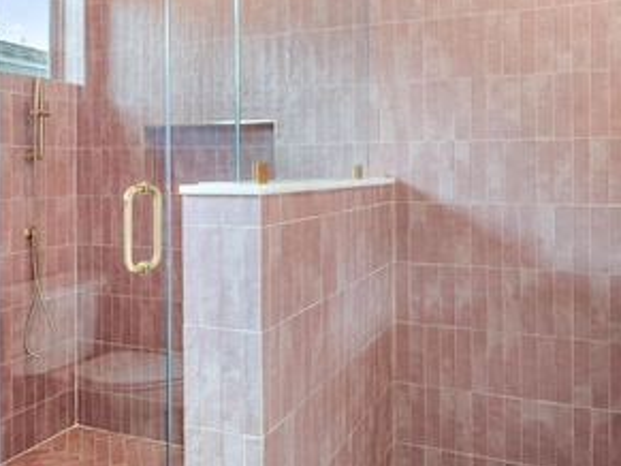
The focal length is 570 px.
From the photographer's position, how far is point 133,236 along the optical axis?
1.89 metres

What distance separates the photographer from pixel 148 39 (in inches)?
73.9

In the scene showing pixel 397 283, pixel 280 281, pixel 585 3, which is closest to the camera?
pixel 280 281

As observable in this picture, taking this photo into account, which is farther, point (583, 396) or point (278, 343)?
point (583, 396)

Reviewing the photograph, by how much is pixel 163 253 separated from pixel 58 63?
857 millimetres

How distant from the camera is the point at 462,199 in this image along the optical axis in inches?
90.0

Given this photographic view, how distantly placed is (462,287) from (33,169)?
1.70m

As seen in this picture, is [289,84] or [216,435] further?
[289,84]

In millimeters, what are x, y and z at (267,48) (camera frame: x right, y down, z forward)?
(-149, -683, 2056)

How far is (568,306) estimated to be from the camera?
2164 millimetres

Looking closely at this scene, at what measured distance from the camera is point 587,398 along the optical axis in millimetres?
2168

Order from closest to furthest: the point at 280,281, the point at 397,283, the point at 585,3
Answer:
1. the point at 280,281
2. the point at 585,3
3. the point at 397,283

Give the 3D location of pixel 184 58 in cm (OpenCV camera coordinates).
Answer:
(-40, -57, 184)

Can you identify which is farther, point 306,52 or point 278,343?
point 306,52

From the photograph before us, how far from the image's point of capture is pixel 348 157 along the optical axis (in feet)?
7.62

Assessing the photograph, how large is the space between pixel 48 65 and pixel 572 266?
2059mm

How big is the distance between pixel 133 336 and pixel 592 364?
165 centimetres

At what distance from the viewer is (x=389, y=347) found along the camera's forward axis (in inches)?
96.0

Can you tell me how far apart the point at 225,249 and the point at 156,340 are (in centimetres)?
52

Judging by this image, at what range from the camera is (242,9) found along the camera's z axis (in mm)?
1828

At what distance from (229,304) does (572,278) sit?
1.37 meters

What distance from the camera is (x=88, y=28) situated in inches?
77.8

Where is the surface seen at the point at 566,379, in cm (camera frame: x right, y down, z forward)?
(99, 55, 220)
